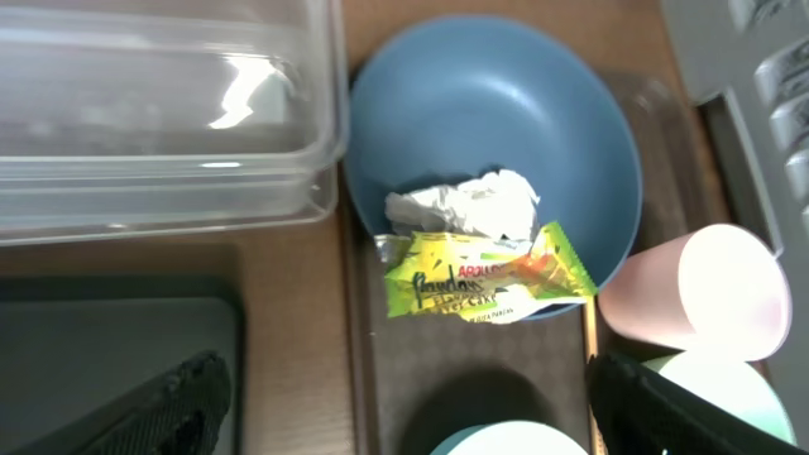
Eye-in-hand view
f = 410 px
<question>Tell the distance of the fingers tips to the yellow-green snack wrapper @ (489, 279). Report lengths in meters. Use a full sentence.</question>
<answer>Measured at the fingertips, my distance to the yellow-green snack wrapper @ (489, 279) is 0.143 m.</answer>
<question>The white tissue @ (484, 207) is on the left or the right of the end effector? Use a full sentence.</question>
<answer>To grasp the white tissue @ (484, 207), the jaws have to slide right.</answer>
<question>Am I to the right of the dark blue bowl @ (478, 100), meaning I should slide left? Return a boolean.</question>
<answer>False</answer>
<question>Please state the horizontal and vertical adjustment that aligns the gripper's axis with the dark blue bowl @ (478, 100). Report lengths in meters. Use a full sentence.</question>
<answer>The alignment correction needed for the dark blue bowl @ (478, 100) in the end effector's frame is 0.053 m to the right and 0.023 m up.</answer>
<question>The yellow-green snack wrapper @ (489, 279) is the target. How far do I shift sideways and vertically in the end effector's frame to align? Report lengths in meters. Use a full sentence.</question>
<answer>To center the yellow-green snack wrapper @ (489, 279) on the tool axis, the gripper moves 0.047 m to the right and 0.055 m down.</answer>
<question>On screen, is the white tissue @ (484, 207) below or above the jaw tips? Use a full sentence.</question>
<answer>The white tissue @ (484, 207) appears above the jaw tips in the image.</answer>
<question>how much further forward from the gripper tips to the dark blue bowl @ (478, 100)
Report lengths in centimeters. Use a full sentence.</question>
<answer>The approach depth from the fingertips to the dark blue bowl @ (478, 100) is about 24.8 cm.</answer>
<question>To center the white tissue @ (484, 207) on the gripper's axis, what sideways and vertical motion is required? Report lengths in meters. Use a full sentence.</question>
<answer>The in-plane displacement from the gripper axis to the white tissue @ (484, 207) amounts to 0.049 m to the right and 0.029 m down.</answer>
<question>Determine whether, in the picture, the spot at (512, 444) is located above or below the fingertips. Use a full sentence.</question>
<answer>In the picture, the spot at (512, 444) is below the fingertips.</answer>
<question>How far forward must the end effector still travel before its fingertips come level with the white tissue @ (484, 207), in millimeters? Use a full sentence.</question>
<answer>The approach-axis offset between the TCP and the white tissue @ (484, 207) is 166 mm.</answer>
